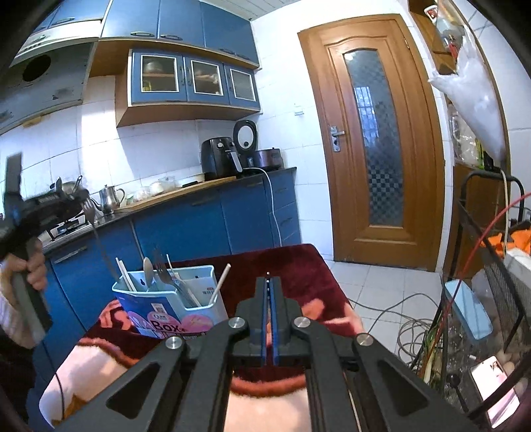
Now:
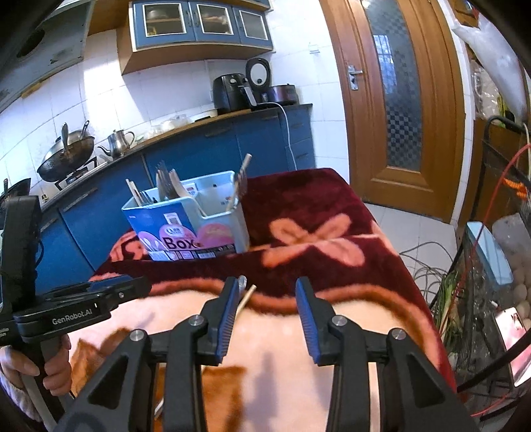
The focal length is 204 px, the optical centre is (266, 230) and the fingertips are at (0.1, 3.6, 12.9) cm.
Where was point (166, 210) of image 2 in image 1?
[153, 301]
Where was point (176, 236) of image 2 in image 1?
[162, 321]
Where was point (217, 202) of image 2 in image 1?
[199, 291]
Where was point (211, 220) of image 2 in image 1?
[194, 312]
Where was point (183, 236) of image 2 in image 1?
[169, 322]
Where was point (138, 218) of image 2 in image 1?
[127, 300]
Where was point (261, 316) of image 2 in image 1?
[238, 397]
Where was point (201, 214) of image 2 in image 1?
[185, 305]
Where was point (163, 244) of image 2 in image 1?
[150, 325]
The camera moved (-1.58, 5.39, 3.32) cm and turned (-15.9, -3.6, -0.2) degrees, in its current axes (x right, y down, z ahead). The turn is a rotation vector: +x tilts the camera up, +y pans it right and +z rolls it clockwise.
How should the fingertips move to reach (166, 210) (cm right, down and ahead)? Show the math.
Match in image 1: (153, 301)
Lens distortion: too large to triangulate
Depth ≈ 24.7 cm
Right of the camera ≈ -13.2 cm
Down from the camera ≈ -2.6 cm
From the fingertips = (right, down, depth) - fingertips = (-13.2, -2.6, 24.7) - (0.1, 3.6, 12.9) = (-13.3, -6.2, 11.8) cm
Between the fingers? no
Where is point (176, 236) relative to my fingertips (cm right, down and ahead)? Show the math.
Match in image 1: (162, 321)
Lens distortion: too large to triangulate
Depth ≈ 27.9 cm
Right of the camera ≈ -13.2 cm
Down from the camera ≈ 0.9 cm
From the fingertips = (right, down, depth) - fingertips = (-13.2, 0.9, 27.9) - (0.1, 3.6, 12.9) = (-13.3, -2.7, 15.0) cm
Between the fingers? no
